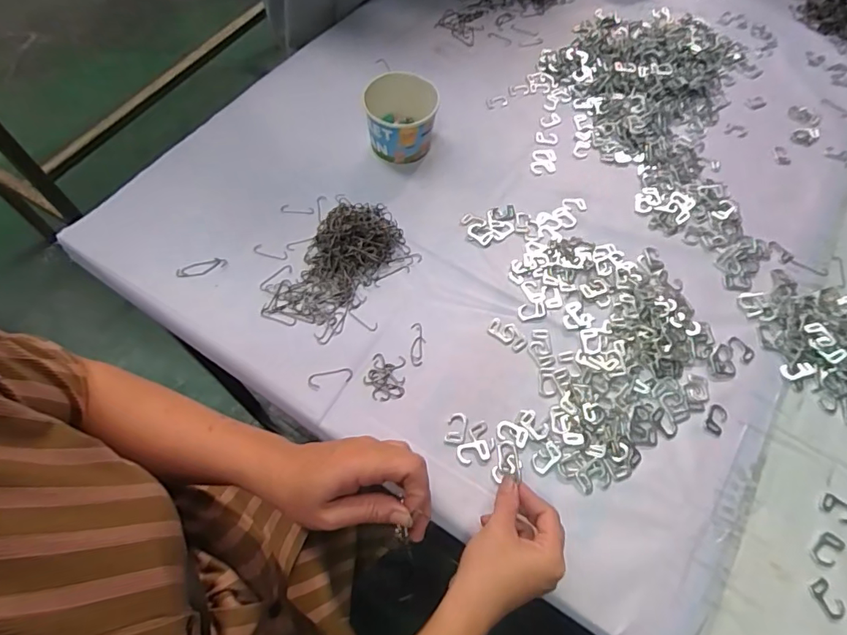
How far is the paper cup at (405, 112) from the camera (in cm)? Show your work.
Edge pixels: (399, 71), (399, 164)
True span ≈ 12.0 cm
Span in the image = 164 − 71 = 93 px
Focal length ≈ 480 px
Distance = focal length × true span ÷ span in the image = 480 × 12.0 ÷ 93 = 61.9 cm
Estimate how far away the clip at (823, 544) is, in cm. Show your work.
Edge pixels: (836, 535), (818, 563)
True span ≈ 3.1 cm
Span in the image = √((836 − 818)² + (563 − 535)²) = 33 px
Distance = focal length × true span ÷ span in the image = 480 × 3.1 ÷ 33 = 45.1 cm
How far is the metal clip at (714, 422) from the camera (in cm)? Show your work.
Edge pixels: (720, 405), (710, 433)
True span ≈ 3.0 cm
Span in the image = √((720 − 710)² + (433 − 405)²) = 30 px
Distance = focal length × true span ÷ span in the image = 480 × 3.0 ÷ 30 = 48.0 cm
